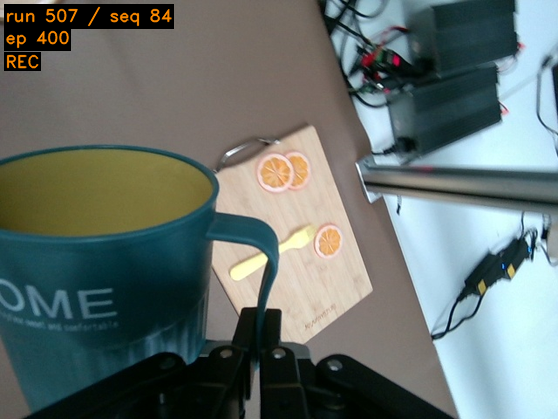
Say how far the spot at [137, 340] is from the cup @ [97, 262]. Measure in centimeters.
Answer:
about 3.3 cm
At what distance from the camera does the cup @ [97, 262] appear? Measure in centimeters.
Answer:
about 8.9 cm
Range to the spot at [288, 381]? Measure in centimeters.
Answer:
about 9.7 cm
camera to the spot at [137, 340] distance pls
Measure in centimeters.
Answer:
about 10.7 cm
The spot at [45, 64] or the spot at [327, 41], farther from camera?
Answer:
the spot at [327, 41]
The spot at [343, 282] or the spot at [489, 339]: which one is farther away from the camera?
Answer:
the spot at [489, 339]
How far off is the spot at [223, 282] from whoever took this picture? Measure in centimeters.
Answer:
about 50.1 cm
